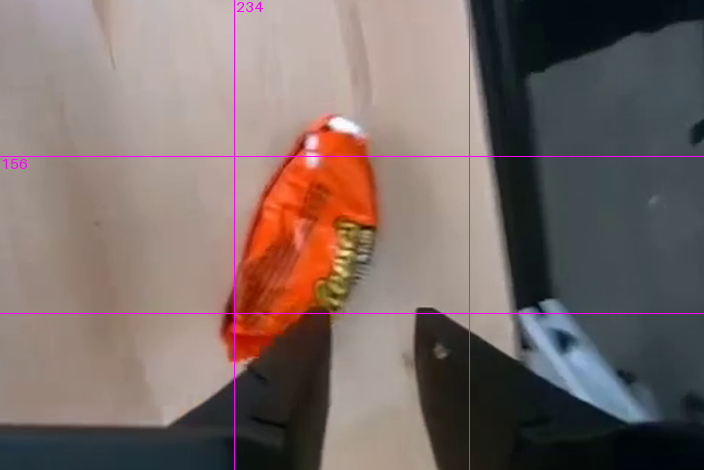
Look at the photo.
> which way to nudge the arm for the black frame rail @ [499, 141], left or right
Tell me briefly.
Right, that's it.
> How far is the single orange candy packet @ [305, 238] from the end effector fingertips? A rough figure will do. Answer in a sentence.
The fingertips are 4 cm from the single orange candy packet @ [305, 238].
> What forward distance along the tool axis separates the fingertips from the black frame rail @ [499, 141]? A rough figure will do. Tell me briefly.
Close to 9 cm.
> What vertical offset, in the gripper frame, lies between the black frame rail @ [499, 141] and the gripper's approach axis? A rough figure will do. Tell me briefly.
Estimate: 3 cm up.
